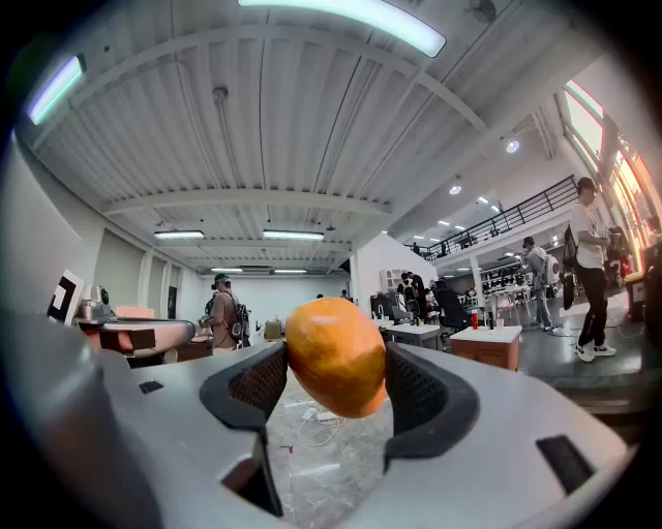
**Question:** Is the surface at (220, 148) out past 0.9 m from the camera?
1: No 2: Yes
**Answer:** 2

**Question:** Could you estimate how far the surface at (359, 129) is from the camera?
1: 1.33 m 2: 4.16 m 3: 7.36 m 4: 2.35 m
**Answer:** 1

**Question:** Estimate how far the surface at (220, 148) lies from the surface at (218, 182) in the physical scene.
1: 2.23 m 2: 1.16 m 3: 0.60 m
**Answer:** 3

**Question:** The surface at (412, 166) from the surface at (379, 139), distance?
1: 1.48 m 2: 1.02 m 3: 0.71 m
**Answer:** 3

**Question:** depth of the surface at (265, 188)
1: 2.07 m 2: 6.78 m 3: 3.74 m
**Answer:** 1

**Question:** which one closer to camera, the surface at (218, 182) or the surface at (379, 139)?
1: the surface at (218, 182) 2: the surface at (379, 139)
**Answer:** 2

